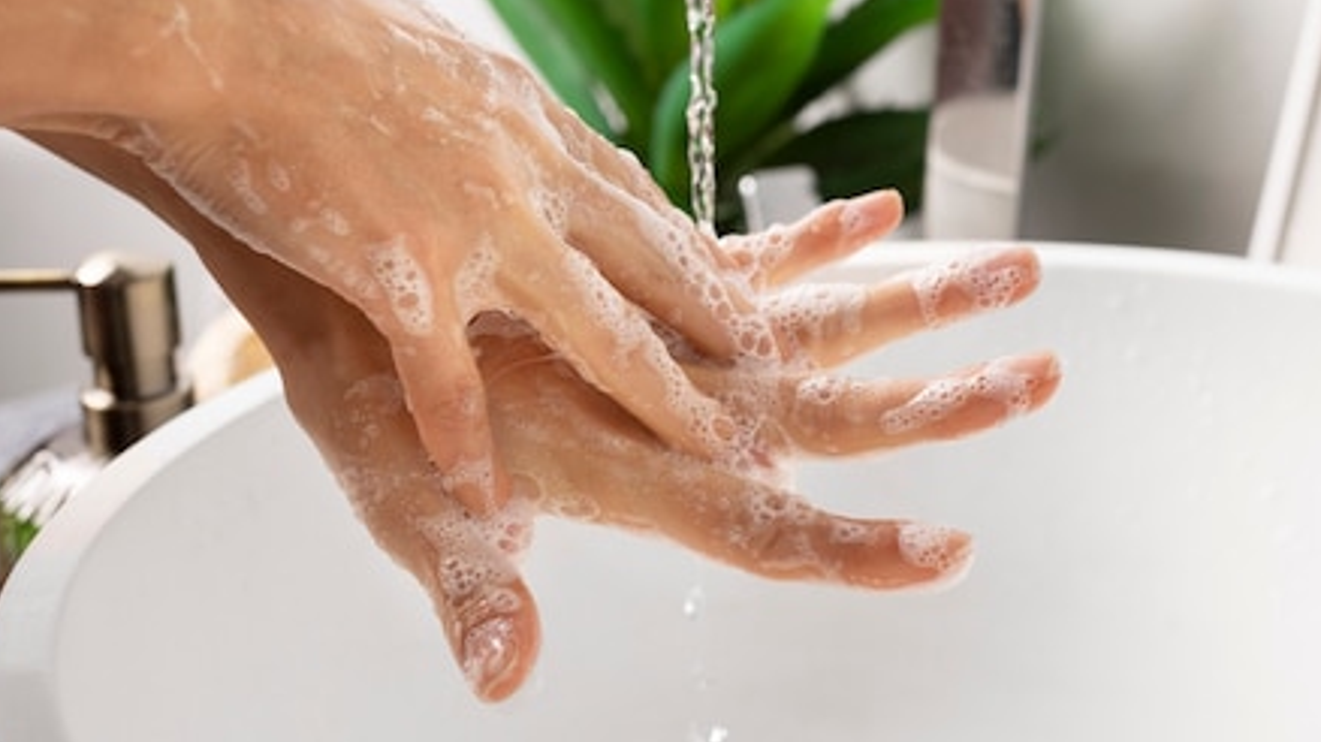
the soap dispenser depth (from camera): 85.0 cm.
